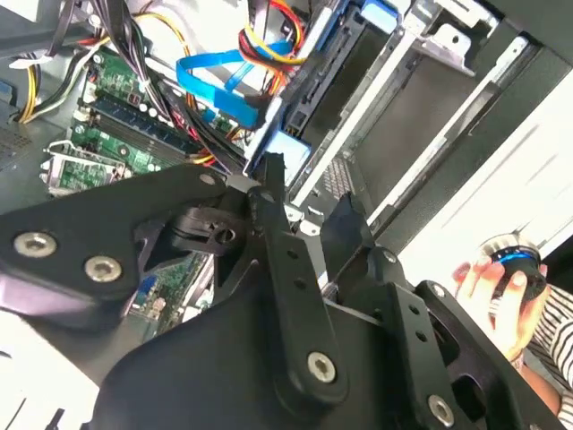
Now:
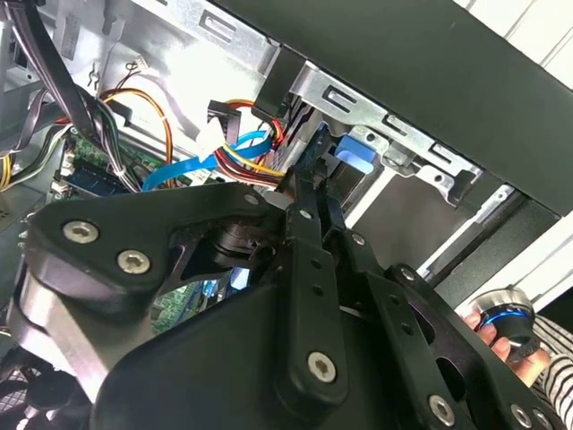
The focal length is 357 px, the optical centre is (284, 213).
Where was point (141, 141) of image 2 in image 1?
[159, 72]
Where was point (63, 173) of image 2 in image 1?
[85, 100]
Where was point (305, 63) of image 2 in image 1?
out of view
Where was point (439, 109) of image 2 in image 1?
out of view
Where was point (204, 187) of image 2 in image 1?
on the gripper
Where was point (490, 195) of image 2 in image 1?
[505, 49]
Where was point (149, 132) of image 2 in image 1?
[166, 62]
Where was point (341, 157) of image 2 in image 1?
[366, 14]
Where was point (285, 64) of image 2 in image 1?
out of view
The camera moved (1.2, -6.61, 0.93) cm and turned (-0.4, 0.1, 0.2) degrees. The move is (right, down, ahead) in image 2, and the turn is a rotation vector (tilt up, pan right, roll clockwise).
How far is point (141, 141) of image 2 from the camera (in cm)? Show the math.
Match in image 1: (159, 72)
Lens distortion: small
Without the rotation = (159, 72) rotated by (0.4, -0.1, -0.2) degrees = (157, 69)
Parallax in y = 69 - 141 = -72 px
Pixels from centre = 69 - 213 = -144 px
Depth = (focal length × move down - pixels from centre × move ahead) / parallax = (357 × (-6.61) - (-144) × 0.93) / (-72) = (-2359.77 - (-133.92)) / (-72) = -2225.85 / (-72) = 30.9 cm
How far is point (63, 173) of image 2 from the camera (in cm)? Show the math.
Match in image 1: (85, 100)
Lens distortion: small
Without the rotation = (85, 100) rotated by (0.4, -0.1, -0.2) degrees = (83, 98)
Parallax in y = 98 - 173 = -75 px
Pixels from centre = 98 - 213 = -115 px
Depth = (focal length × move down - pixels from centre × move ahead) / parallax = (357 × (-6.61) - (-115) × 0.93) / (-75) = (-2359.77 - (-106.95)) / (-75) = -2252.82 / (-75) = 30.0 cm
